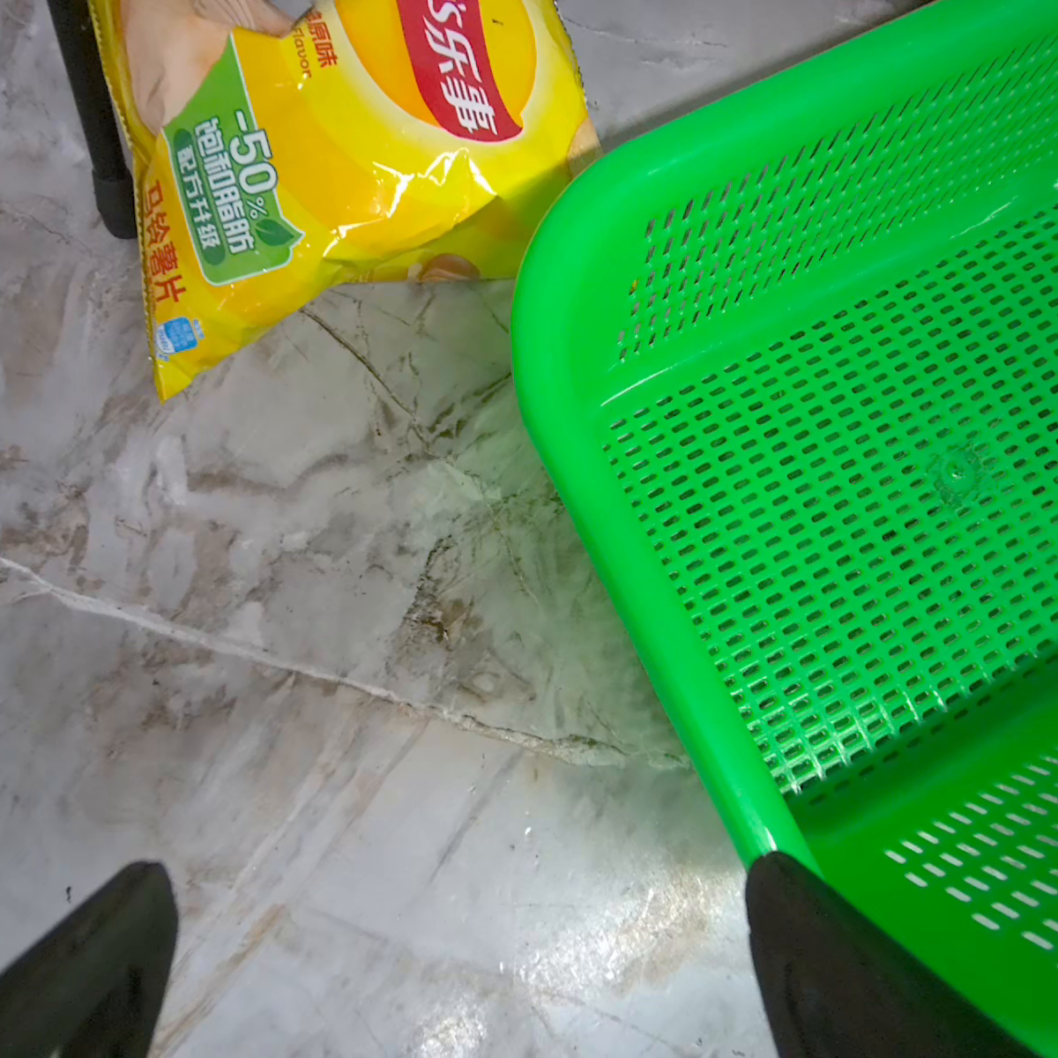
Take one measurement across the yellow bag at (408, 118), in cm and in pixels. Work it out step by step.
True size ≈ 20.3 cm
Edge pixels: (100, 202), (578, 72)
Size in pixels = √((578 - 100)² + (202 - 72)²) = 495 px
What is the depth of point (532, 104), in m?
0.21
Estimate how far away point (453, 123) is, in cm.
20.1
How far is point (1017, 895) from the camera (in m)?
0.18
